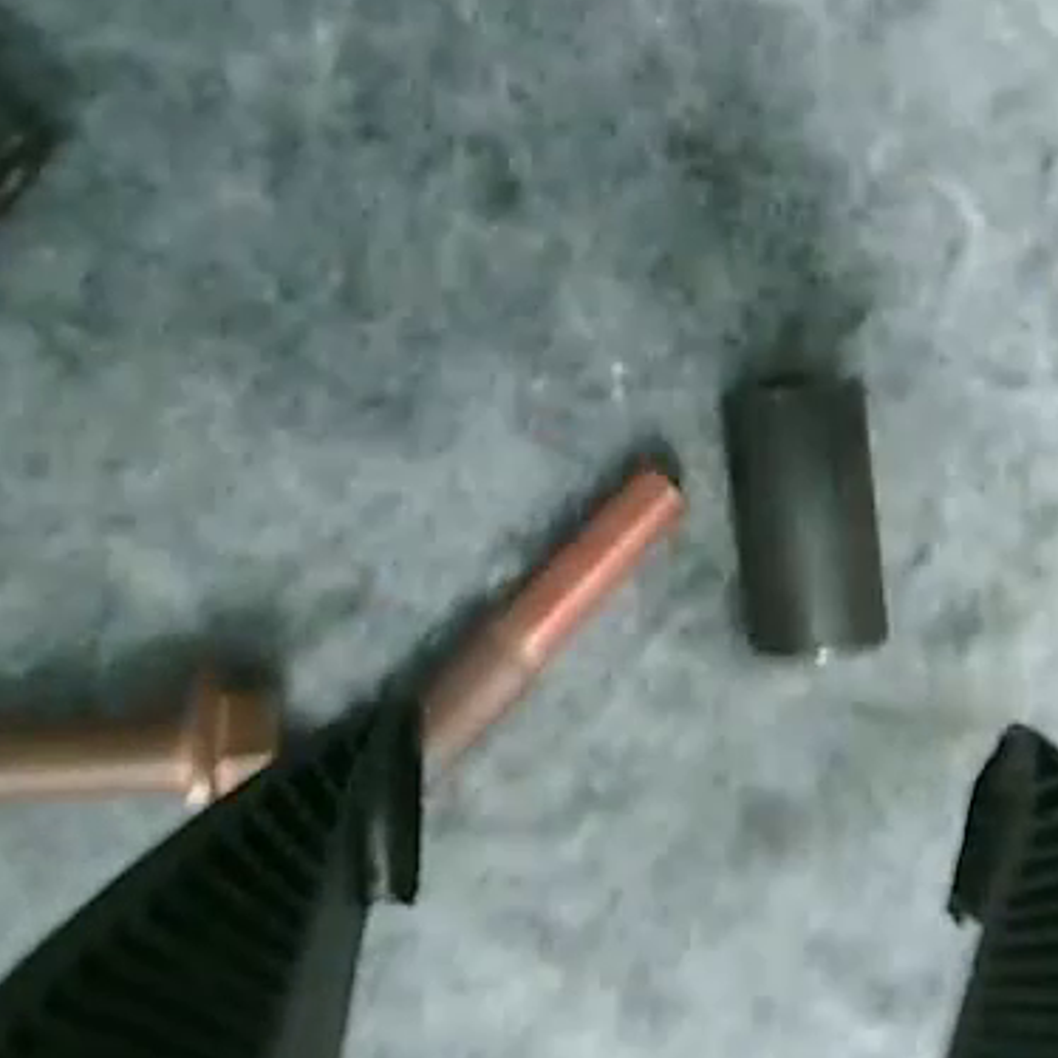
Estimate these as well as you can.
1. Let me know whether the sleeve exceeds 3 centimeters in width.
No.
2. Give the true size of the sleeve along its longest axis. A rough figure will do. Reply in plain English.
Estimated 4 centimeters.
